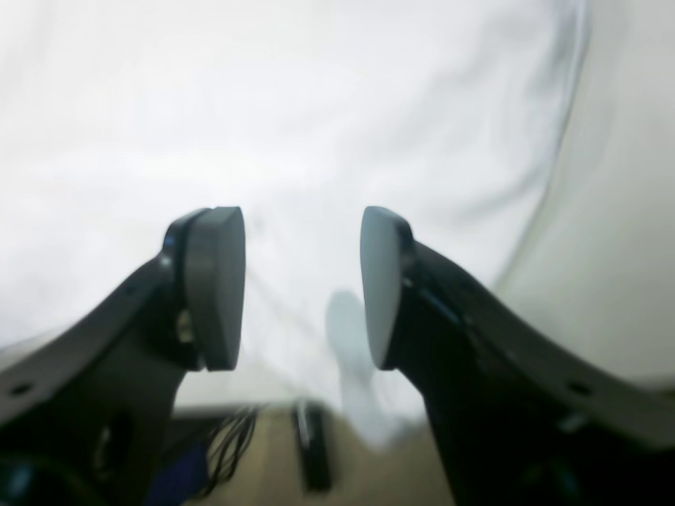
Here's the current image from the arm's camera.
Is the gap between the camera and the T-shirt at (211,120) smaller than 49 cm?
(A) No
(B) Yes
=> B
